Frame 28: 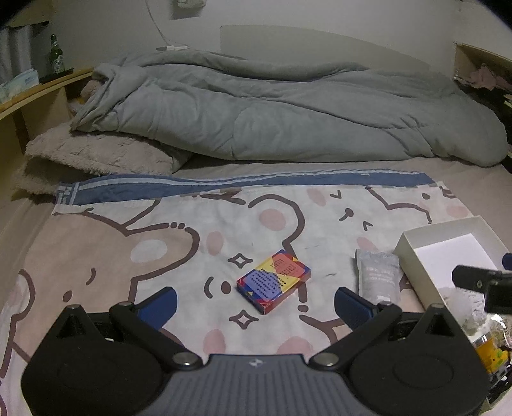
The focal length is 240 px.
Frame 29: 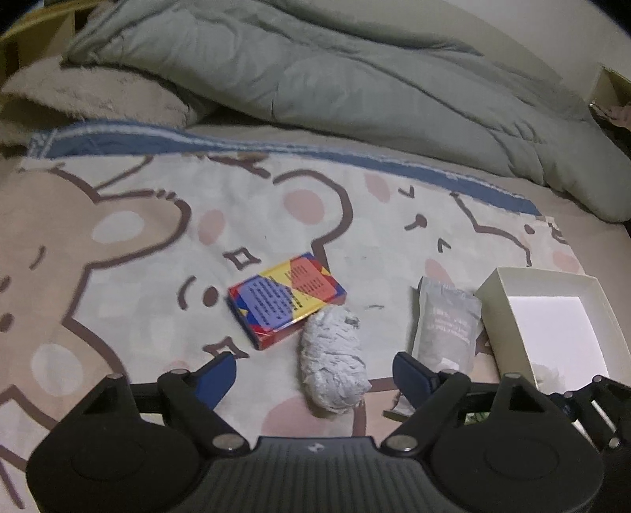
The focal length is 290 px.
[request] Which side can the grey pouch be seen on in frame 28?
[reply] Right.
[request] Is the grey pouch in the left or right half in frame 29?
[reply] Right.
